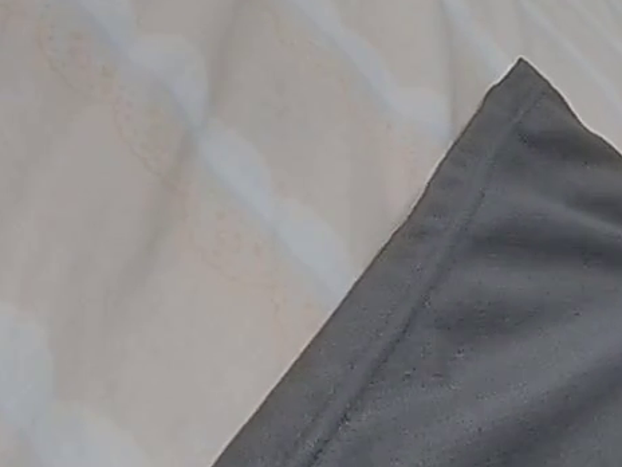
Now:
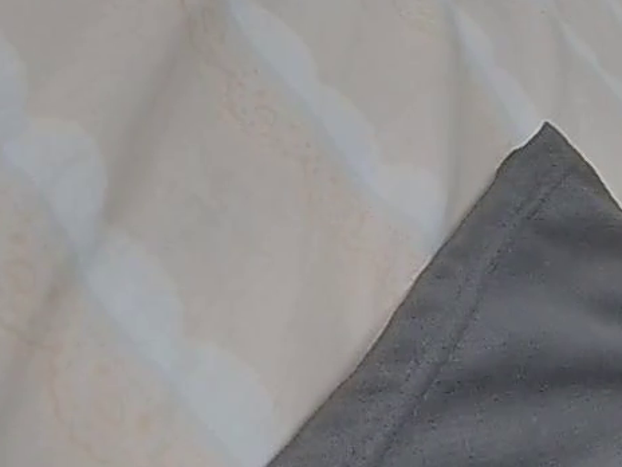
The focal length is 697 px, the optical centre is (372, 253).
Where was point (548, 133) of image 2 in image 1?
[522, 66]
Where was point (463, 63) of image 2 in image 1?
[446, 19]
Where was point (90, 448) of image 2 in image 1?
[221, 267]
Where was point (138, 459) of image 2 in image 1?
[256, 278]
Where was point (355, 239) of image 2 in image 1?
[387, 138]
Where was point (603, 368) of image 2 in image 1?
[586, 245]
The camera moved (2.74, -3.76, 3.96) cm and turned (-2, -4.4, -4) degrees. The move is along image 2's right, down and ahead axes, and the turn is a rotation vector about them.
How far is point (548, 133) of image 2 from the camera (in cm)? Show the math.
Match in image 1: (522, 66)
Lens distortion: small
Corrected for the turn = (522, 66) rotated by (2, 4.4, 4) degrees = (595, 49)
Parallax in y = 49 - 133 = -84 px
Pixels from centre = 49 - 253 = -204 px
Depth = (focal length * move down - pixels from centre * move ahead) / parallax = (697 * (-3.76) - (-204) * 3.96) / (-84) = (-2620.72 - (-807.84)) / (-84) = -1812.88 / (-84) = 21.6 cm
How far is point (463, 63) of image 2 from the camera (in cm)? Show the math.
Match in image 1: (446, 19)
Lens distortion: too large to triangulate
Depth: about 22.8 cm
